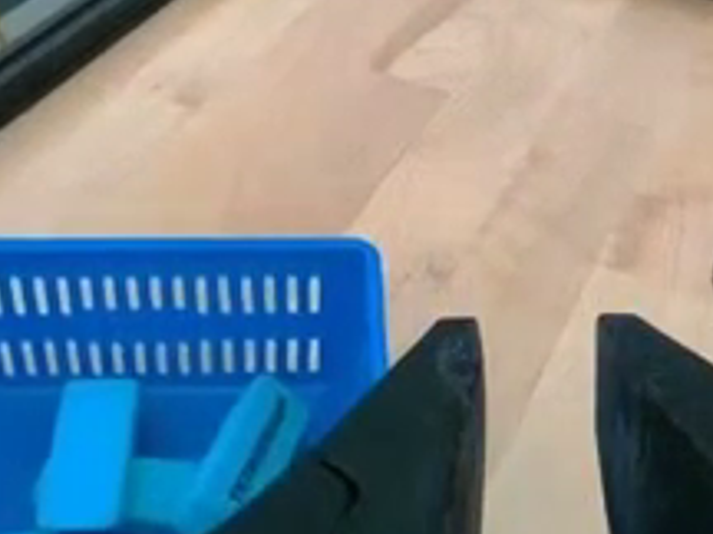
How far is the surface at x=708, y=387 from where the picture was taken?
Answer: 8.6 cm
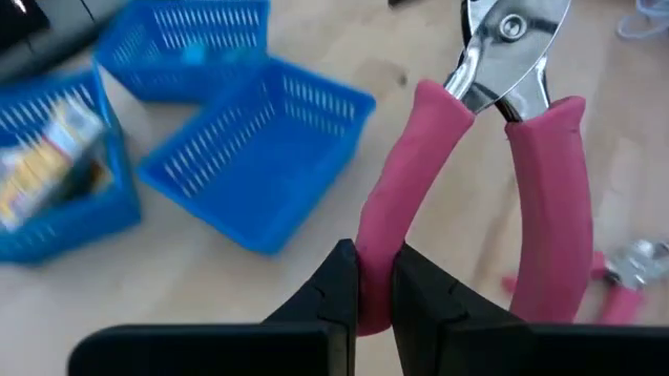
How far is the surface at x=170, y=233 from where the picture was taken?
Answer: 27.8 cm
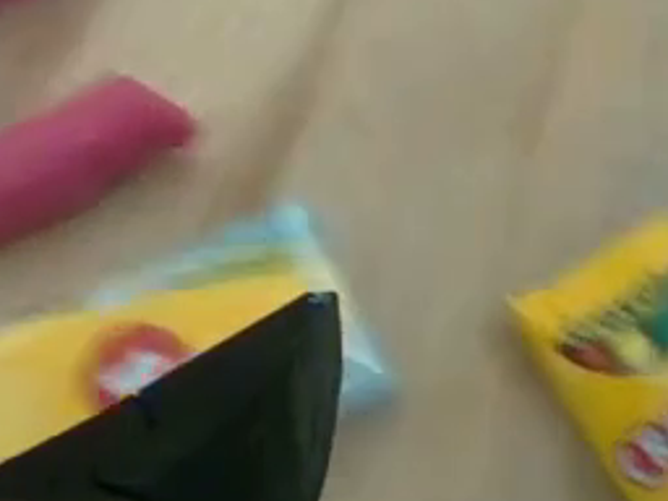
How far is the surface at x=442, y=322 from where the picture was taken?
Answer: 15.5 cm
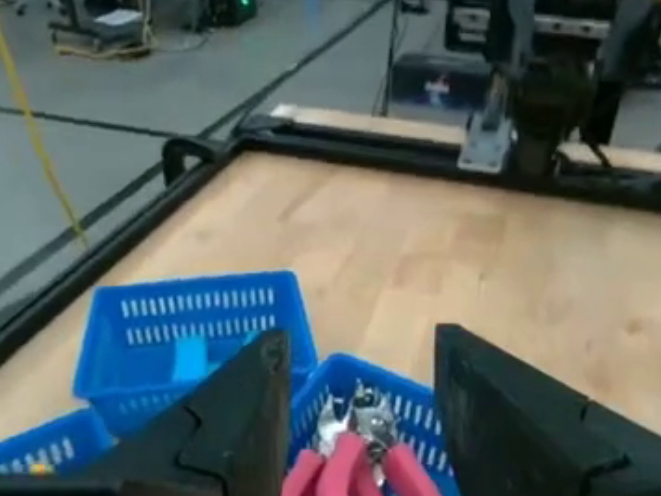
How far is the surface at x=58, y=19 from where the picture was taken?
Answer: 504.1 cm
